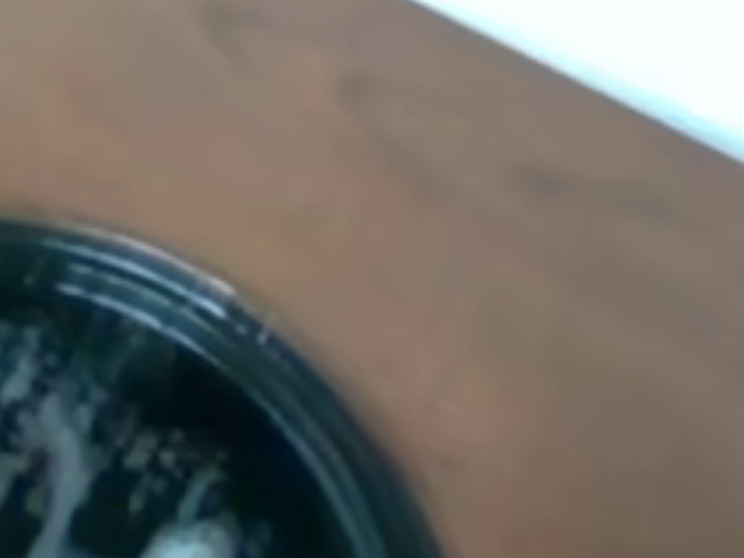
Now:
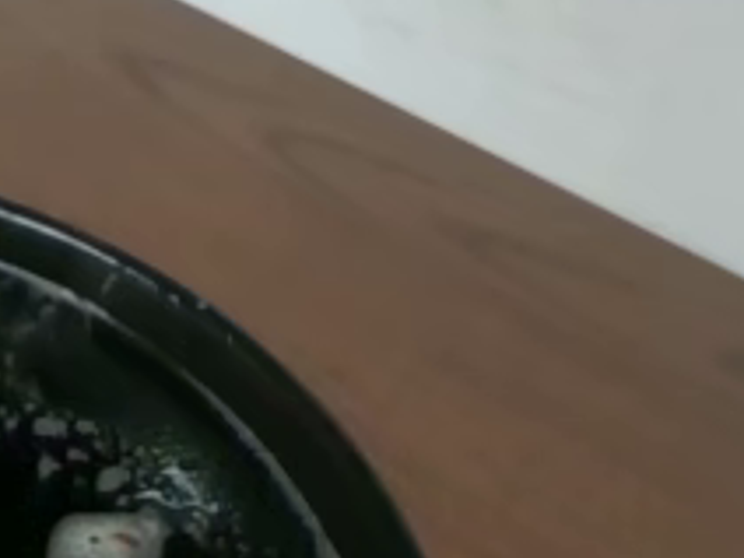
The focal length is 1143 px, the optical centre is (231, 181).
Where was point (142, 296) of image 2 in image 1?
[214, 326]
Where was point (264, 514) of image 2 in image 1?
[318, 520]
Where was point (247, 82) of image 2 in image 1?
[327, 23]
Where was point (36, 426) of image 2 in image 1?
[129, 455]
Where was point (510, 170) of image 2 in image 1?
[585, 91]
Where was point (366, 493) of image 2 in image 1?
[398, 504]
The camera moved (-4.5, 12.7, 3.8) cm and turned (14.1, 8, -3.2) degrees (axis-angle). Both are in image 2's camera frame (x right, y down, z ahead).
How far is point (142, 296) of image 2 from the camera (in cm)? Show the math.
Match in image 1: (214, 326)
Lens distortion: small
With the camera's turn undone = (214, 326) rotated by (-14.1, -8, 3.2) degrees = (29, 626)
Shift in y = 626 - 296 = 330 px
Pixels from centre = 626 - 181 = 445 px
Depth = (focal length × move down - pixels from centre × move ahead) / shift = (1143 × 12.7 - 445 × 3.8) / 330 = (14516.1 - 1691) / 330 = 12825.1 / 330 = 38.9 cm
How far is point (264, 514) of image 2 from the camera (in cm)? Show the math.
Match in image 1: (318, 520)
Lens distortion: small
With the camera's turn undone = (318, 520) rotated by (-14.1, -8, 3.2) degrees = (128, 858)
Shift in y = 858 - 514 = 344 px
Pixels from centre = 858 - 181 = 677 px
Depth = (focal length × move down - pixels from centre × move ahead) / shift = (1143 × 12.7 - 677 × 3.8) / 344 = (14516.1 - 2572.6) / 344 = 11943.5 / 344 = 34.7 cm
